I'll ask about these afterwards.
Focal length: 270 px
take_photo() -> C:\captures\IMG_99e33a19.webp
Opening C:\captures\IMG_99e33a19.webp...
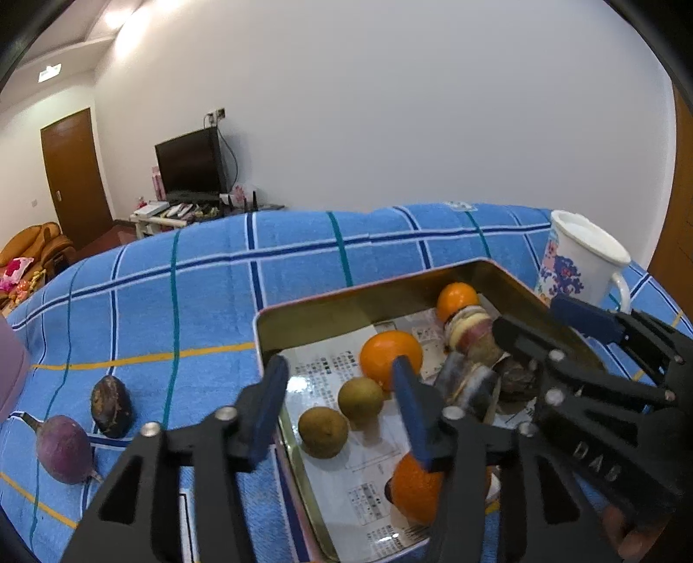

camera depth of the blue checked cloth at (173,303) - 202 mm
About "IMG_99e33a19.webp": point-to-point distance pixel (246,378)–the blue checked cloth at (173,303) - 100 mm
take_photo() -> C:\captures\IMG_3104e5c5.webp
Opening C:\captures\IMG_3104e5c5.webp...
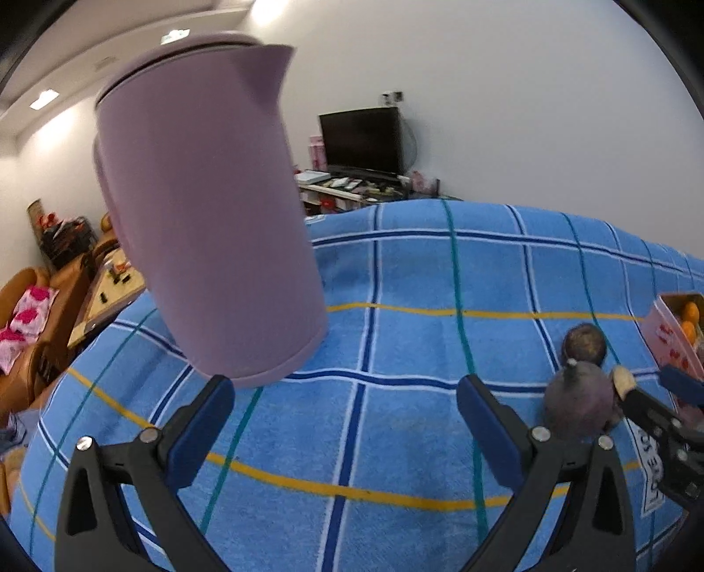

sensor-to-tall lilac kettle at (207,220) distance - 123 mm
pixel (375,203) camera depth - 1411 mm
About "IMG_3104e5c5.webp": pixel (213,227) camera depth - 126 mm
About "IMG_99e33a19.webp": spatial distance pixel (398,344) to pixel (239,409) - 102 mm
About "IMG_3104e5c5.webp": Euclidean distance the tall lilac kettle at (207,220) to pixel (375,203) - 1404 mm
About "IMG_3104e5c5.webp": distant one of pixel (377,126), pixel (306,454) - Pixel (377,126)
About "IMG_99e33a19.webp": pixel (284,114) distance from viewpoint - 1118 mm
